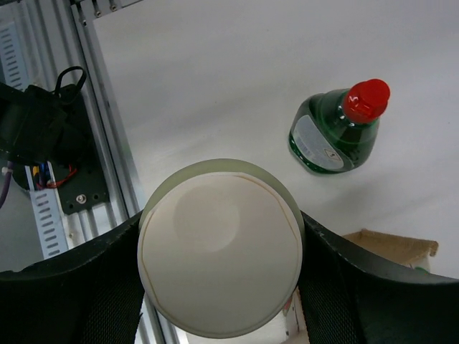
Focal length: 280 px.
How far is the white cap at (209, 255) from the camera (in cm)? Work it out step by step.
Actual size ≈ 5.9 cm
Edges: (138, 258), (302, 252)
Size in pixels = √((302 - 138)² + (258 - 252)²) = 164 px
Distance = focal length × actual size / size in pixels = 280 × 5.9 / 164 = 10.1 cm
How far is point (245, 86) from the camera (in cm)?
42.3
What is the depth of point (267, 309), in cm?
10.1
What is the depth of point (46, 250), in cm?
41.0
